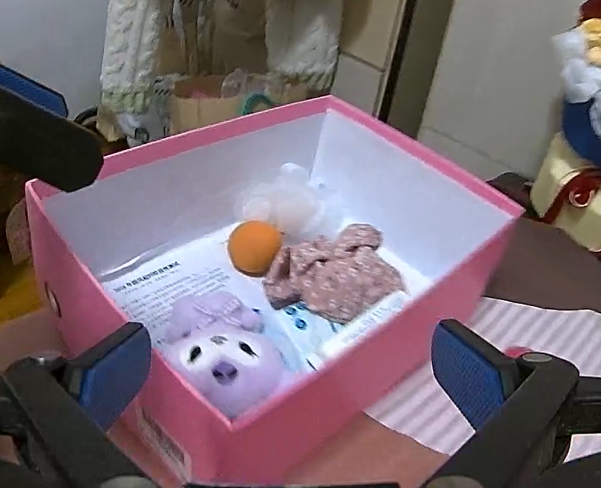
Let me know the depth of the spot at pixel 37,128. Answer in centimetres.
12.8 cm
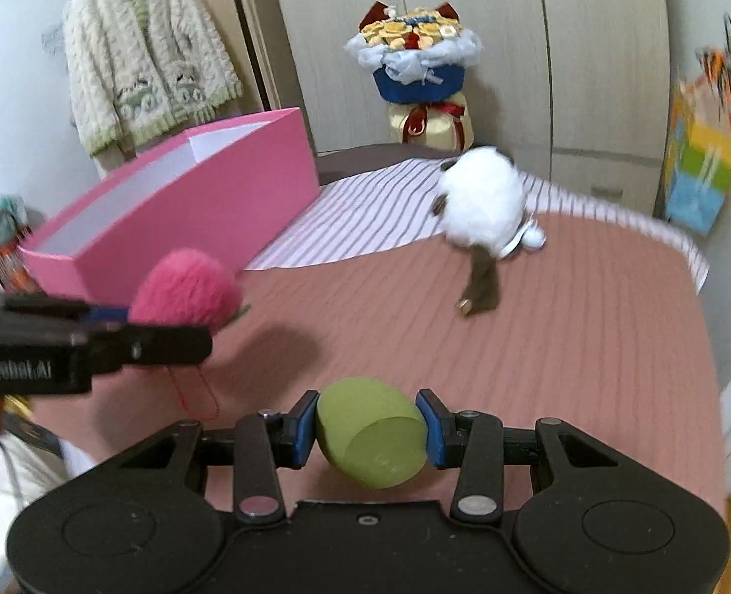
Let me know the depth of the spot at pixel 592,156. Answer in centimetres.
82.1 cm
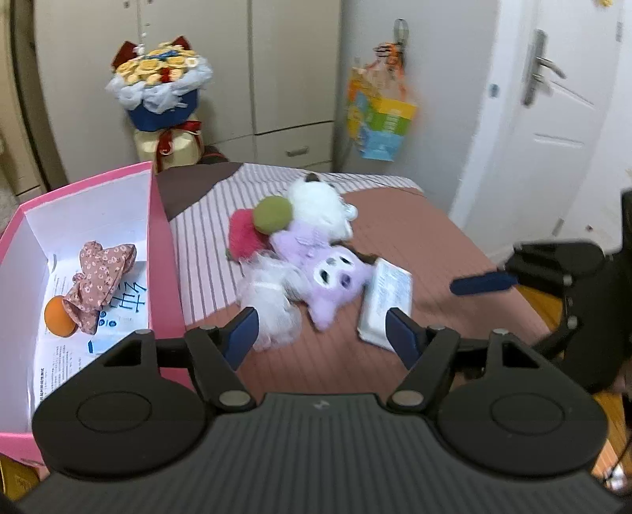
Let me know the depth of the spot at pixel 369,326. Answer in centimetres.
24.9 cm
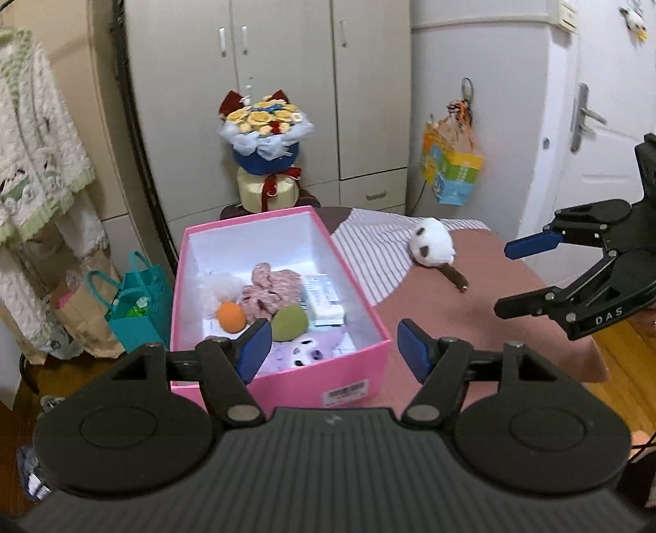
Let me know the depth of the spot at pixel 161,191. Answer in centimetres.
95.8 cm
